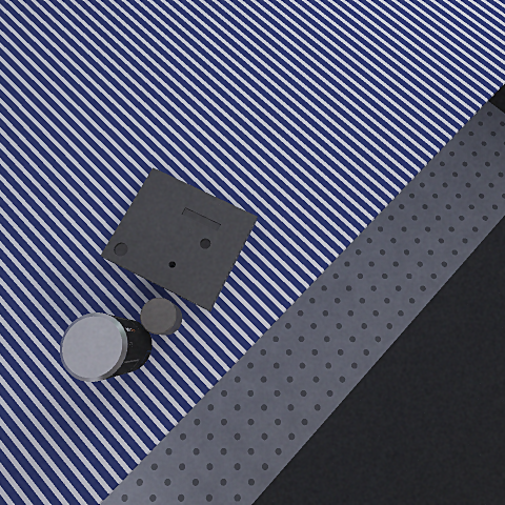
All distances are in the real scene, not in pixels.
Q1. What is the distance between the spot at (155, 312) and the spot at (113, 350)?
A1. around 8.4 cm

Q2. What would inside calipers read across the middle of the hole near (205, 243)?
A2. around 1.5 cm

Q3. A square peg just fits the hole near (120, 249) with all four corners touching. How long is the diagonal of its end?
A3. around 1.8 cm

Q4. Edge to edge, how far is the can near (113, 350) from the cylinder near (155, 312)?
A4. around 0.5 cm

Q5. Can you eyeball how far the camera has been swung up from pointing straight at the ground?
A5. around 14 degrees

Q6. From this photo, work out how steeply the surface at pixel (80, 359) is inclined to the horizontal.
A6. around 0 degrees

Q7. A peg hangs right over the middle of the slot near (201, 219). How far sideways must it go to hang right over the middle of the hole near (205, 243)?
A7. around 3.5 cm

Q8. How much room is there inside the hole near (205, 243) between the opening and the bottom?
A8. around 0.9 cm

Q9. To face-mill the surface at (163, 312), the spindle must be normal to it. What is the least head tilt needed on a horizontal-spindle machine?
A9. around 90 degrees

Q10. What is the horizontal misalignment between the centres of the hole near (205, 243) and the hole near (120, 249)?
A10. around 11.1 cm

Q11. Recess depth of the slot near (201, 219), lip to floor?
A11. around 0.4 cm

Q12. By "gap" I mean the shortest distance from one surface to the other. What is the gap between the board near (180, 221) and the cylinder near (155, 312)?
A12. around 1.2 cm

